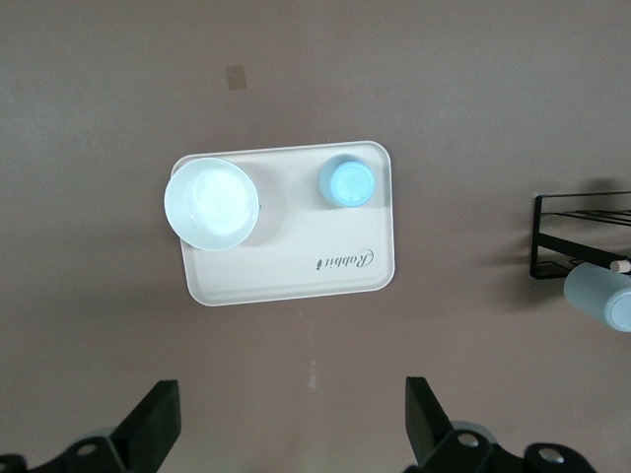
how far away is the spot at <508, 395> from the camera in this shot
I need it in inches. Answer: approx. 25.2 inches
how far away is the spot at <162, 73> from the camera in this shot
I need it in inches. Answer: approx. 19.7 inches
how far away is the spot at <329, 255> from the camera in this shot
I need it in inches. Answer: approx. 22.3 inches
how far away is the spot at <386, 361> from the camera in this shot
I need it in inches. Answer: approx. 24.0 inches
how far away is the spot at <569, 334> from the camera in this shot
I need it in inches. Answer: approx. 24.5 inches
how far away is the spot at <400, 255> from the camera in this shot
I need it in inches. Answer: approx. 22.7 inches
